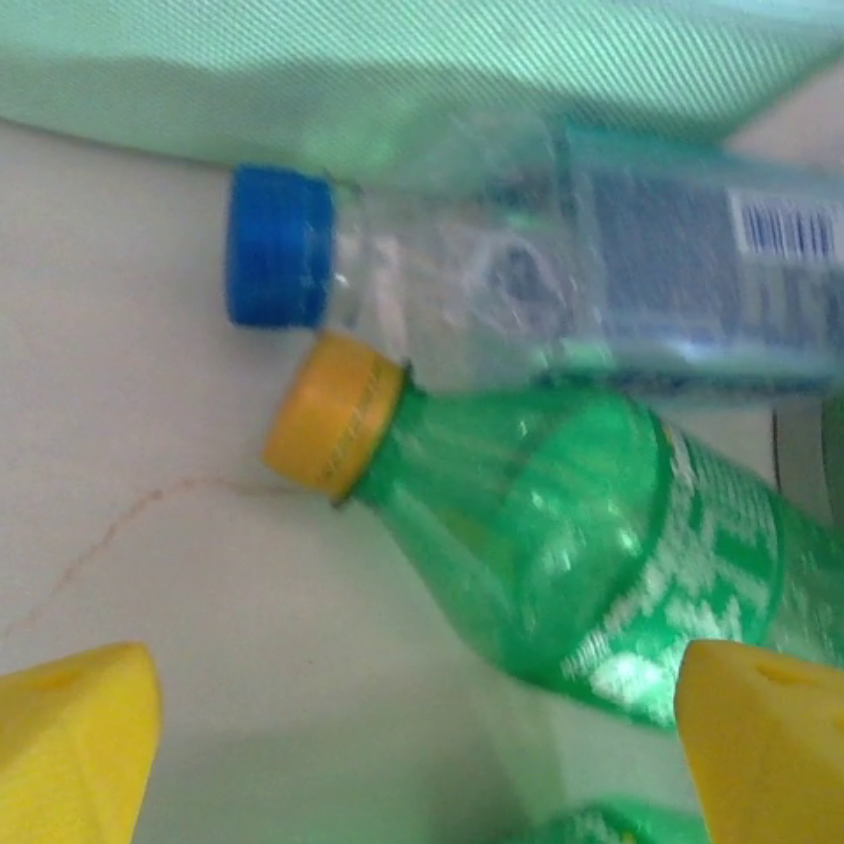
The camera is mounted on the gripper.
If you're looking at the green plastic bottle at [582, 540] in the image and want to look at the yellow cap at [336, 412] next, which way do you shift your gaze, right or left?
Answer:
left
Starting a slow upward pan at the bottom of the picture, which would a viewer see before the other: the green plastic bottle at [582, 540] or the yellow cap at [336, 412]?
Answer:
the green plastic bottle
